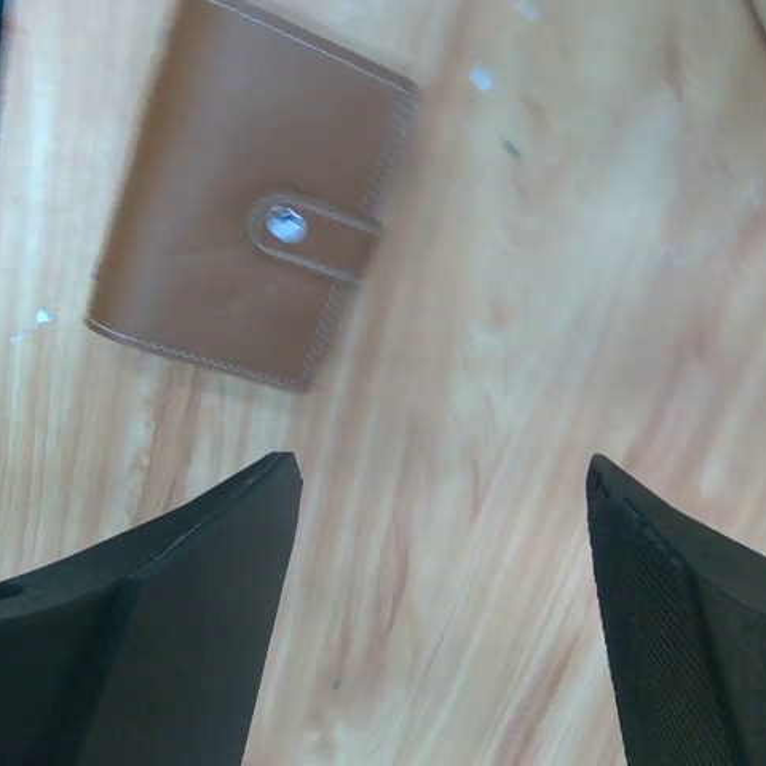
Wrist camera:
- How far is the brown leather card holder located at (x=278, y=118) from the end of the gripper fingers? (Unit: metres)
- That's about 0.116 metres.
